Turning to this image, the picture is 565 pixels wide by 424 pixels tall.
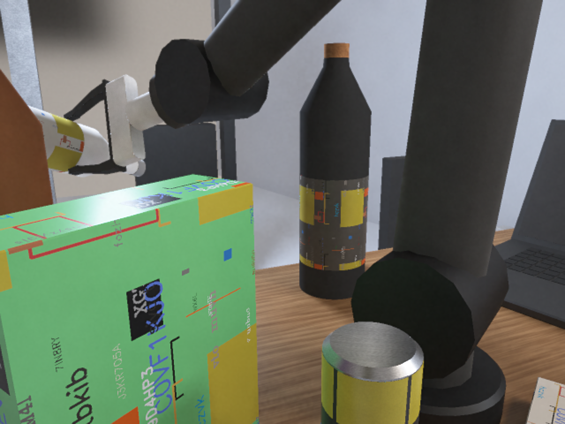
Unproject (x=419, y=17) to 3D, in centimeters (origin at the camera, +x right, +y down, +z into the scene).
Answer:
(85.8, -121.7, 290.9)

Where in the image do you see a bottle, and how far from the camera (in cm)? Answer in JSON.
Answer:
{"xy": [334, 179], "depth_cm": 55.2}

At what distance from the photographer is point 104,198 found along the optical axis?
0.868 feet

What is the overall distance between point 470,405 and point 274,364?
18.5cm

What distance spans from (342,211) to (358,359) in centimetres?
34.1

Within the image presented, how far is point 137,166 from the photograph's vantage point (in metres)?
0.787

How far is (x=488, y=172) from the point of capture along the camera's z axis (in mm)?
316

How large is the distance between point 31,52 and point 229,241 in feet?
10.453

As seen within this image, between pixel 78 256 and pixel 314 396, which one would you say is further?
pixel 314 396

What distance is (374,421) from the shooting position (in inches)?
9.00

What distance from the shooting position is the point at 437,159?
0.320 m

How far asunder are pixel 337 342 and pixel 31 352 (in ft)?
0.476

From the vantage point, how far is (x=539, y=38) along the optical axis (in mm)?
2368

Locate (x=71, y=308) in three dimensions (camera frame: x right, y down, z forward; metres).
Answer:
(-0.095, 0.044, 0.210)

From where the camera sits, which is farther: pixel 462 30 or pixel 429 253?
pixel 429 253

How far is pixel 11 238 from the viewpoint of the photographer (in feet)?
0.647

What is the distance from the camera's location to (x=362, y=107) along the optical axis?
54.4 centimetres

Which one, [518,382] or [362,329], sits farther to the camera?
[518,382]
